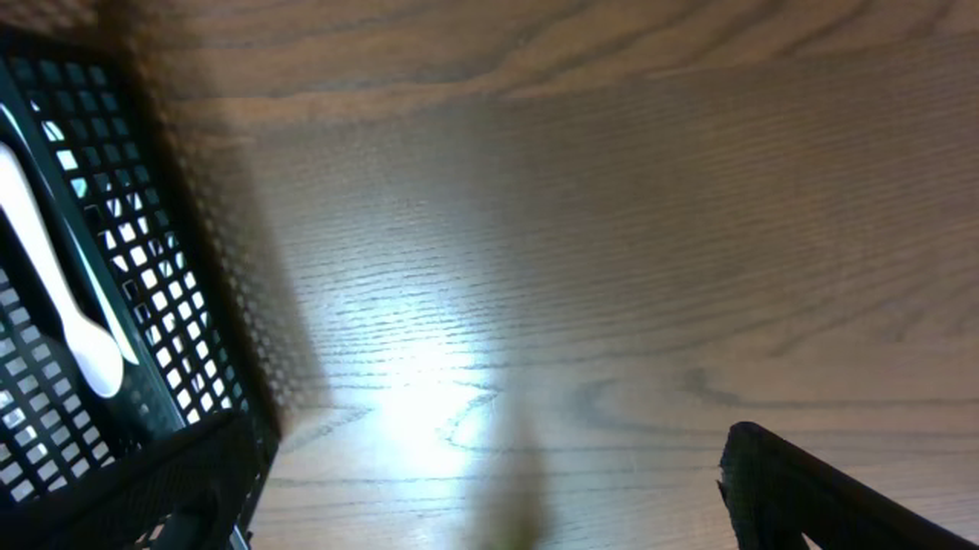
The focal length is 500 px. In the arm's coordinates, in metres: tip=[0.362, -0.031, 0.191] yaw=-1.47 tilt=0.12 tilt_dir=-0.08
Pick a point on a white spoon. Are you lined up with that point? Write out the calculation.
White spoon: at (94, 349)
Spot straight below the gripper: (479, 226)
Offset right in the image ≈ -0.238 m
Offset up in the image ≈ -0.076 m
Image right, in the arm's axes = (cos(yaw), sin(yaw)) = (cos(-1.47), sin(-1.47)) = (0.101, -0.995)
Image up, in the arm's axes = (-sin(yaw), cos(yaw)) = (0.995, 0.101)
Move = offset right * image right + offset up * image up = -0.238 * (0.101, -0.995) + (-0.076) * (0.995, 0.101) = (-0.100, 0.229) m
New position = tip + move = (0.362, -0.031) + (-0.100, 0.229) = (0.262, 0.198) m
Distance to move = sqrt((-0.100)^2 + 0.229^2) = 0.250 m
Lined up (within 0.02 m)? 0.250 >= 0.02, so no
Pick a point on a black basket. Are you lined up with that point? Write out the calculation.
Black basket: at (77, 124)
Spot straight below the gripper: (479, 226)
Offset right in the image ≈ -0.180 m
Offset up in the image ≈ 0.057 m
Image right, in the arm's axes = (cos(yaw), sin(yaw)) = (cos(-1.47), sin(-1.47)) = (0.101, -0.995)
Image up, in the arm's axes = (-sin(yaw), cos(yaw)) = (0.995, 0.101)
Move = offset right * image right + offset up * image up = -0.180 * (0.101, -0.995) + 0.057 * (0.995, 0.101) = (0.039, 0.185) m
New position = tip + move = (0.362, -0.031) + (0.039, 0.185) = (0.401, 0.154) m
Distance to move = sqrt(0.039^2 + 0.185^2) = 0.189 m
Lined up (within 0.02 m)? 0.189 >= 0.02, so no
